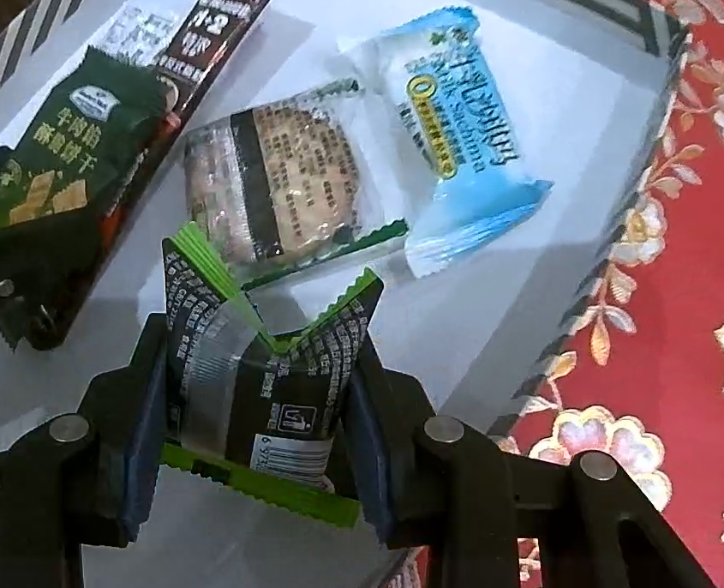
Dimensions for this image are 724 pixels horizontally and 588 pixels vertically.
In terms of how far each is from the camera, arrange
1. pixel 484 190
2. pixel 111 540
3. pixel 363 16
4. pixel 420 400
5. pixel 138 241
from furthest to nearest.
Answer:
pixel 363 16 → pixel 138 241 → pixel 484 190 → pixel 420 400 → pixel 111 540

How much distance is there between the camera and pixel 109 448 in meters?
0.07

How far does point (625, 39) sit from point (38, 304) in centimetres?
21.6

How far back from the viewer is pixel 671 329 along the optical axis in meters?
0.14

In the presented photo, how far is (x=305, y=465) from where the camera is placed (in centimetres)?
10.6

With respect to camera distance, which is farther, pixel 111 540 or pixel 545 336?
pixel 545 336

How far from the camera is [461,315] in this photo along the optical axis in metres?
0.15

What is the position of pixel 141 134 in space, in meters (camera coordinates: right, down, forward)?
(-0.065, -0.047, 0.142)

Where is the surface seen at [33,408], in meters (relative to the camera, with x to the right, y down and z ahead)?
(-0.106, 0.043, 0.150)

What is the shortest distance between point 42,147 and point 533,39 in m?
0.18

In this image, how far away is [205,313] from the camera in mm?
103

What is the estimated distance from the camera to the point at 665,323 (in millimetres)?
145

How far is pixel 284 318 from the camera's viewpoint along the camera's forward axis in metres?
0.15

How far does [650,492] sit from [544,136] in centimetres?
11.7

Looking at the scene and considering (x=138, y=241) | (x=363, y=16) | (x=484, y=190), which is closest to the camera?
(x=484, y=190)

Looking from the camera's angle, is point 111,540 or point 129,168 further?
point 129,168

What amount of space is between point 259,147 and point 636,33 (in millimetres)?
134

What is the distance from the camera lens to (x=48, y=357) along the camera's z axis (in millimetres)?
154

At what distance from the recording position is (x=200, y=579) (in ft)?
0.44

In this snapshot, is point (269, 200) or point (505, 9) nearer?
point (269, 200)

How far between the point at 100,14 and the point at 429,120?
16.3 centimetres

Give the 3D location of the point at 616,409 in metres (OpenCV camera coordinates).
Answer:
(0.075, 0.036, 0.140)

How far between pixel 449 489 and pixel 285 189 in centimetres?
9.3
